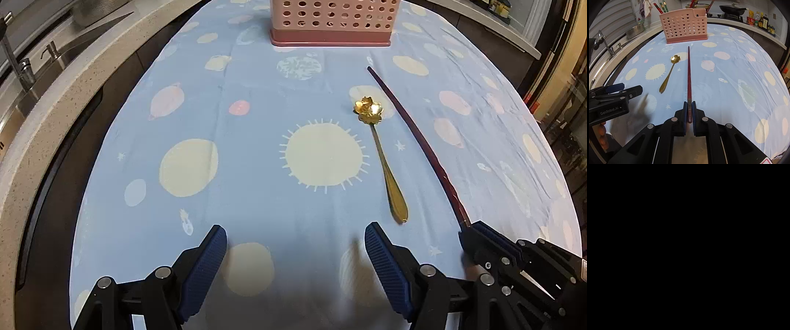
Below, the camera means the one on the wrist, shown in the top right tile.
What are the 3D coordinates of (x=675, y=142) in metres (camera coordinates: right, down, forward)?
(-0.023, 0.086, 0.093)

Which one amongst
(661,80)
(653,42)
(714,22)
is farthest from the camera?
(714,22)

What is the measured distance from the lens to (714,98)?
5.13 inches

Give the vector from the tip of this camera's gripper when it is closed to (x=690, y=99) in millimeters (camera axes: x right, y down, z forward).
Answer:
(-1, -11, 2)

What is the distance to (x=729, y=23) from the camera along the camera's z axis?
463 millimetres

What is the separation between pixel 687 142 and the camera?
9.2cm

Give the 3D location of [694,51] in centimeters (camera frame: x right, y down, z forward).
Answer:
(1.5, -10.6, 23.2)

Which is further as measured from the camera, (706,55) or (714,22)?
(714,22)

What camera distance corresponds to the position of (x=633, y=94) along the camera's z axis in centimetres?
10.7

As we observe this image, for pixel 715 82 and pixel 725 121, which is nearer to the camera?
pixel 725 121

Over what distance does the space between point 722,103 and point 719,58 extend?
0.427 feet

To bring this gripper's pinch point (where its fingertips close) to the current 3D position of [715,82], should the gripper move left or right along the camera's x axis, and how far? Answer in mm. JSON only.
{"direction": "right", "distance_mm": 50}

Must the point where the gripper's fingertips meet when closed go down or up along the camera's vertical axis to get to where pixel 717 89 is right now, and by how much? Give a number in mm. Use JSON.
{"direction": "up", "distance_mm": 27}

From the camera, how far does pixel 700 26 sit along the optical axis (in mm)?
245

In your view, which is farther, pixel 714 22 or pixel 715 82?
pixel 714 22

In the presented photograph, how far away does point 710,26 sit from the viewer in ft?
1.38

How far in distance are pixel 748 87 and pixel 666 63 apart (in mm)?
217

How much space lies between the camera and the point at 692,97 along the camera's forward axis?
0.14 metres

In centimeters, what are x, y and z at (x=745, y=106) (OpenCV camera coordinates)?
(10.0, 3.9, 11.1)

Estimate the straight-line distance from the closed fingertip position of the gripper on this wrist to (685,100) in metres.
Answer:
0.01

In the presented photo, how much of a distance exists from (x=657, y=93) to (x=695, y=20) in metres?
0.28

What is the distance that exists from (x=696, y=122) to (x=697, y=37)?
0.32 metres

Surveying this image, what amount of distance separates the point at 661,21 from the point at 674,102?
1.026ft

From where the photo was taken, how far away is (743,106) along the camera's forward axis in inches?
4.41

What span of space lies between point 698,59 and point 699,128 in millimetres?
176

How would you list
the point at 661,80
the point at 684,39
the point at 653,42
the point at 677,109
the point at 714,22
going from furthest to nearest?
the point at 714,22 > the point at 653,42 > the point at 684,39 > the point at 661,80 > the point at 677,109

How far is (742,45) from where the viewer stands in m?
0.24
